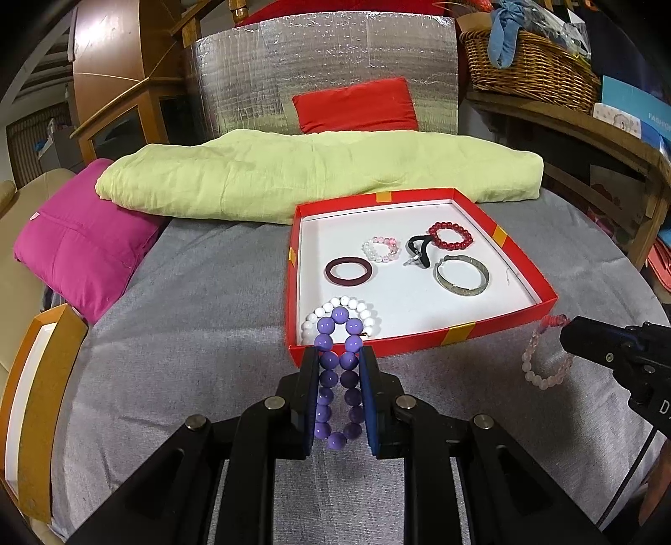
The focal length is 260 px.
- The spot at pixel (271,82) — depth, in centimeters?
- 68.7 centimeters.
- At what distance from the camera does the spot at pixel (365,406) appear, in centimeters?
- 8.8 centimeters.
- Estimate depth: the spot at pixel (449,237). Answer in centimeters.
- 31.9 centimeters.
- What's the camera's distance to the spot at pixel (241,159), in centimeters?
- 41.6 centimeters.
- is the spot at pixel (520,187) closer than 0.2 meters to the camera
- No.
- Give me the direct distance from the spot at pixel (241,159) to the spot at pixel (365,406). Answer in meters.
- 0.473 meters.
